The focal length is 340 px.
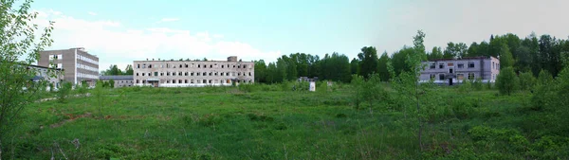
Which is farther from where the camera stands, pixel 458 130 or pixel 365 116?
pixel 365 116

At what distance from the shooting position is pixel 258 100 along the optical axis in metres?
27.8

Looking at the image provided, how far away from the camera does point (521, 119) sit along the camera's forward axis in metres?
13.1

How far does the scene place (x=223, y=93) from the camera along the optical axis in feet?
135

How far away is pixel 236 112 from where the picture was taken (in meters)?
19.0

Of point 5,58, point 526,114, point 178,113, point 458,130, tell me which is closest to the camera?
point 5,58

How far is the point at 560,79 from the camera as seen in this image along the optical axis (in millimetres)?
10000

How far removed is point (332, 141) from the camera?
10438 mm

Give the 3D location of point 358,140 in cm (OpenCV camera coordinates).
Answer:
(218, 177, 988)

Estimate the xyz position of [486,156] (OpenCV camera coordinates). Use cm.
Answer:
(480, 183, 806)

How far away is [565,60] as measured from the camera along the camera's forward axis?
10453 mm

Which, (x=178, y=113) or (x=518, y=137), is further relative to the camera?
(x=178, y=113)

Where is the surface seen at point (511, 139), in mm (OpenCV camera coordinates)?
(6328, 1665, 9422)

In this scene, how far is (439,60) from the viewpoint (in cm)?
7269

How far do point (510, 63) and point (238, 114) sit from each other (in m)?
82.8

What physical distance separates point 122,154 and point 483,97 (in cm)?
2676

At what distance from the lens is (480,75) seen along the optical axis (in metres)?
69.0

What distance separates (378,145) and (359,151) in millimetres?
1054

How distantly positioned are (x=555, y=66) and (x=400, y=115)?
2915 inches

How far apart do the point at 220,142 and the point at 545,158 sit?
865 cm

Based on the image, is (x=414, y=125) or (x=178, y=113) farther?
(x=178, y=113)

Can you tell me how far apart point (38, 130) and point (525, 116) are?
19.2m

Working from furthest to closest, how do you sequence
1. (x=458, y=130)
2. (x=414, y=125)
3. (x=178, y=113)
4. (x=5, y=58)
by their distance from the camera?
1. (x=178, y=113)
2. (x=458, y=130)
3. (x=414, y=125)
4. (x=5, y=58)
